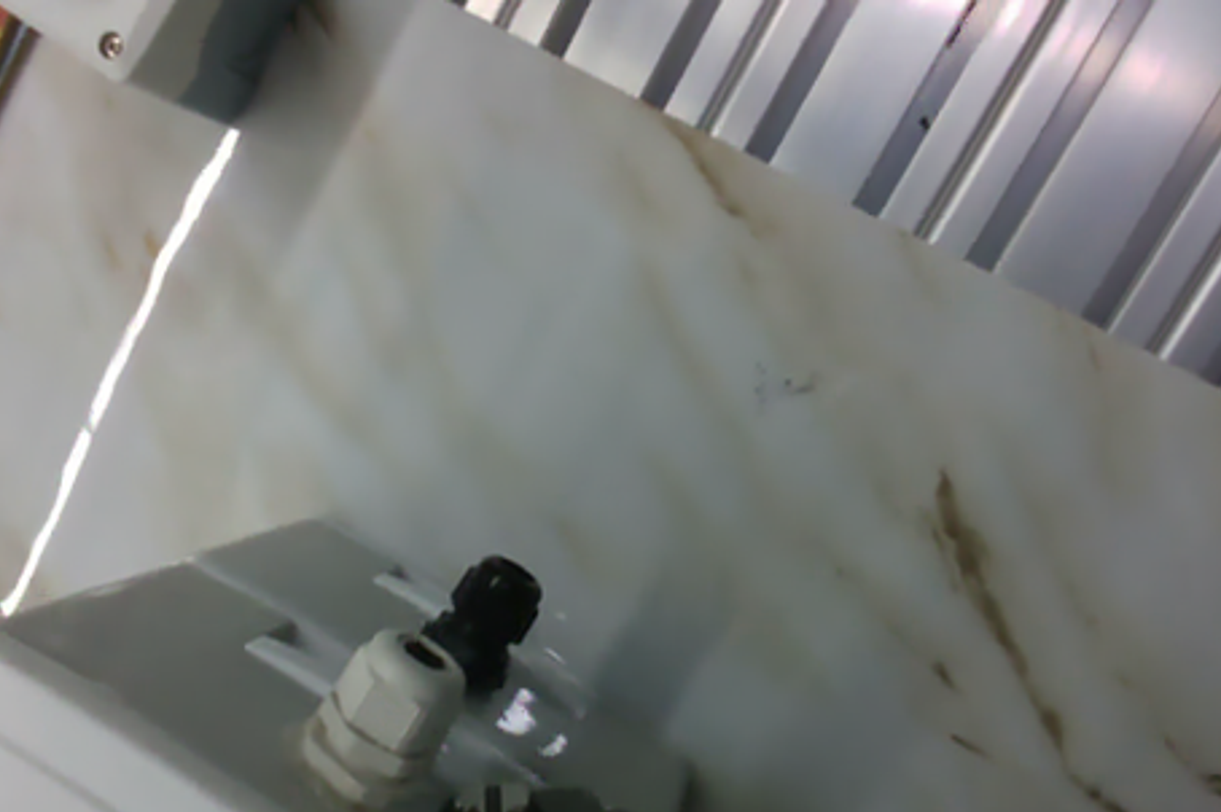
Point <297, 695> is six inches above the work surface.
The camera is sixteen inches above the work surface.
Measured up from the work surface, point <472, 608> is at three inches.
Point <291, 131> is zero inches above the work surface.
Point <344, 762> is seven inches above the work surface.
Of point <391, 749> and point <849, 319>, point <849, 319> is lower.
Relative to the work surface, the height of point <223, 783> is seven inches.
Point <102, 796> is eight inches above the work surface.
